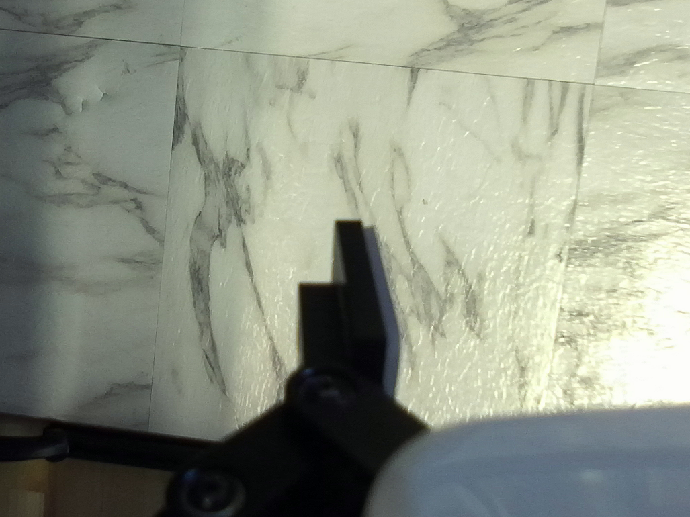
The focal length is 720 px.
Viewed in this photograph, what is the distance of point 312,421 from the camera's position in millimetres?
96

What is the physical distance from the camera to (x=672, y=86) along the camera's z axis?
1.806 feet

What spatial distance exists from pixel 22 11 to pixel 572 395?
0.518 meters

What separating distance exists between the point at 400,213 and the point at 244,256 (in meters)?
0.124

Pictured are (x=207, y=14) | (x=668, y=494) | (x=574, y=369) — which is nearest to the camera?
(x=668, y=494)

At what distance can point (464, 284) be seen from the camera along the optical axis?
568 millimetres

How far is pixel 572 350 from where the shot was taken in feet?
1.885

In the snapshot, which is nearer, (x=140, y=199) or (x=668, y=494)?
(x=668, y=494)

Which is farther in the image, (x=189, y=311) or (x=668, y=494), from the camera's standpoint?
(x=189, y=311)

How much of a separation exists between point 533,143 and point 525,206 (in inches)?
1.85

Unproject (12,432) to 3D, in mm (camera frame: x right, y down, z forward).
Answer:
(-277, 145, 583)

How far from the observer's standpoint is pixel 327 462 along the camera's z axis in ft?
0.314

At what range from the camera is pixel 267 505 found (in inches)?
3.60

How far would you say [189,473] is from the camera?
9.2 cm

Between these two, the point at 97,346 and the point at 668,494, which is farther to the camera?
the point at 97,346

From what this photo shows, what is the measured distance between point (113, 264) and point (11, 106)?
148mm

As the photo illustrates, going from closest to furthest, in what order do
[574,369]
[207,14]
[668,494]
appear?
[668,494] < [207,14] < [574,369]

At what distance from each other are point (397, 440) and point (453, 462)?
0.063 feet

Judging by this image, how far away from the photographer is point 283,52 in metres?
0.546

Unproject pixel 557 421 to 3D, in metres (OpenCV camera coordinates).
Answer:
(0.022, 0.017, 0.079)

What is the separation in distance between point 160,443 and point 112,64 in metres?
0.304

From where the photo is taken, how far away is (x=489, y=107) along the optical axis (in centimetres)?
55.2

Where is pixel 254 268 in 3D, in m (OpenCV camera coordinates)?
(-0.071, 0.008, 0.566)
